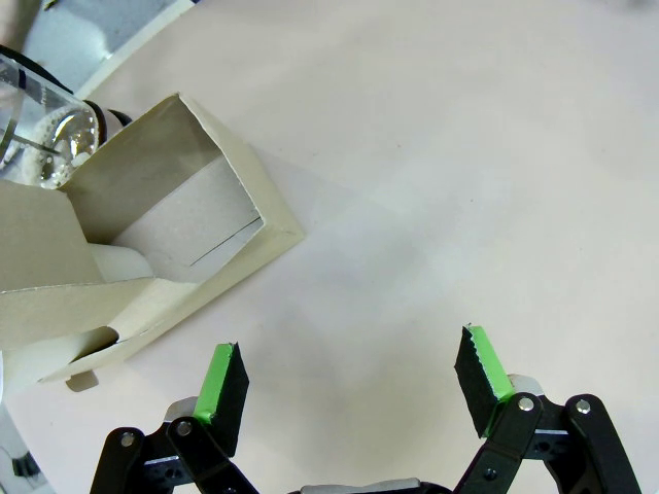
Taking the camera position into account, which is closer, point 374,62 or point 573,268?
point 573,268

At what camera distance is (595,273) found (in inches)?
8.56

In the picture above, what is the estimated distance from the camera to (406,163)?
0.241 meters

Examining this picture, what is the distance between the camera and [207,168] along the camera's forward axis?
0.857 feet

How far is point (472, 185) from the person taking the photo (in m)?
0.234

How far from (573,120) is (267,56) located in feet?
0.788

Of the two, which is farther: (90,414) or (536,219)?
(90,414)

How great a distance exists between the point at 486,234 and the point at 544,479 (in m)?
0.194

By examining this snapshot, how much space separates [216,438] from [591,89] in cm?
32.9

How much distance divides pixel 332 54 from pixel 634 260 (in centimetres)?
27.8

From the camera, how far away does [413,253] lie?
23.7 cm

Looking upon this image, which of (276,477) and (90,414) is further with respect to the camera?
(90,414)

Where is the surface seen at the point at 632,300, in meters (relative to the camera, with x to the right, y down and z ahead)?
(0.227, 0.035, 0.211)

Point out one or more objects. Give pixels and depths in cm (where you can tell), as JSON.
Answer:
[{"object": "carrier", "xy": [175, 232], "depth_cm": 26.2}, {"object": "pitcher", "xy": [38, 135]}]

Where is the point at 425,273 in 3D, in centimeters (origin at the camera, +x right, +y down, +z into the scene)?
(6.2, 1.3, 23.5)

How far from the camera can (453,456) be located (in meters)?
0.223

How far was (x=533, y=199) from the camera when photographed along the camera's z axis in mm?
228

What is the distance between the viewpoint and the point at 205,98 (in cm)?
26.6
